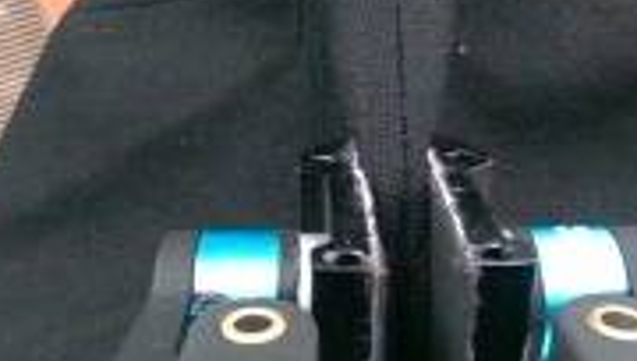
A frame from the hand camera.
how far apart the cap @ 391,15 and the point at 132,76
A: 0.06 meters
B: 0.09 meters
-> A
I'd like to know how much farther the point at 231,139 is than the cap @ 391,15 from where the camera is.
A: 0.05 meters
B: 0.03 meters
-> B
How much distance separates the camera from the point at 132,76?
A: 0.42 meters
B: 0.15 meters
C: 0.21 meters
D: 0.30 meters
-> B
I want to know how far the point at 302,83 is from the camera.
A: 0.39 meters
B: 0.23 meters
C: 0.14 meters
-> C
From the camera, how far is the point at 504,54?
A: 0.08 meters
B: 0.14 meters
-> B
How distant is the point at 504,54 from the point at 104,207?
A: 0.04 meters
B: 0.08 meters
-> B
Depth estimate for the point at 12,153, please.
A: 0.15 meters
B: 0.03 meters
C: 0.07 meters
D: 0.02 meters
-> A
